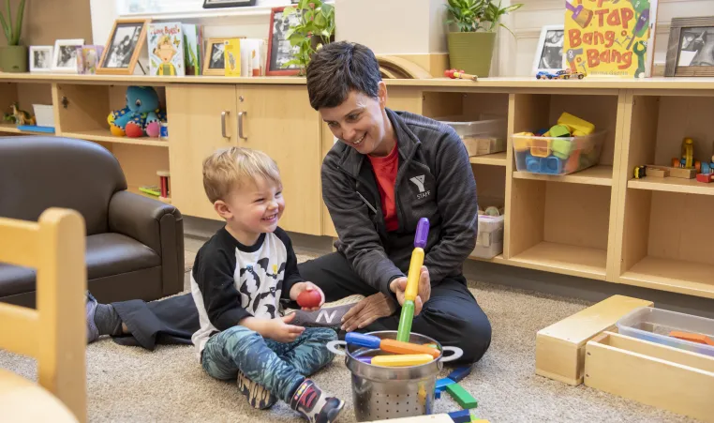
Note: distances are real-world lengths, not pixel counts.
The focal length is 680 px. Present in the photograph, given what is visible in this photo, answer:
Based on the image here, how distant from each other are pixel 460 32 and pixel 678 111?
0.81 m

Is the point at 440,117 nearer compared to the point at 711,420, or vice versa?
the point at 711,420

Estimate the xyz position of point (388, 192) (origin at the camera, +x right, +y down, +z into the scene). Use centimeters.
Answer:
(9, -5, 194)

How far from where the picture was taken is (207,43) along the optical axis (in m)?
3.42

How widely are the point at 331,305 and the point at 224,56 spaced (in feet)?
5.43

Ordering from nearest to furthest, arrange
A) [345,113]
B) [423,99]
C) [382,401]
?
[382,401] → [345,113] → [423,99]

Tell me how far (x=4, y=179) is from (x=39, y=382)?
169 cm

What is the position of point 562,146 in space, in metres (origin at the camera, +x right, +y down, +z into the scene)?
(0.67, -0.21, 2.20)

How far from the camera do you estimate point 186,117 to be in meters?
3.15

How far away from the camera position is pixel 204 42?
353 centimetres

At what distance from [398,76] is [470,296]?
3.21 feet

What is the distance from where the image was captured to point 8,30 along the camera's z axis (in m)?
4.28

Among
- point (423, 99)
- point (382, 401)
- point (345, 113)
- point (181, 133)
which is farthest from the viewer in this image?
point (181, 133)

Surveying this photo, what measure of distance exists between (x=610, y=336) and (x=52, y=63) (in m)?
3.67

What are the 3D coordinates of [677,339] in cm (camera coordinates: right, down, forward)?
(78, 31, 165)

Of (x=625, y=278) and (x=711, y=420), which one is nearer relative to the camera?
(x=711, y=420)

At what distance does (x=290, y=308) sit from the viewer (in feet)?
6.17

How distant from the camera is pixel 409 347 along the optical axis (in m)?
1.39

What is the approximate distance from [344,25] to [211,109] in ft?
2.46

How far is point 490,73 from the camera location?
2695mm

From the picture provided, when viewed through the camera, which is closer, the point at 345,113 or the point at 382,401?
the point at 382,401

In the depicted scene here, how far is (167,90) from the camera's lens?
10.5 feet

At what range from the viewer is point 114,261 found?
7.01 ft
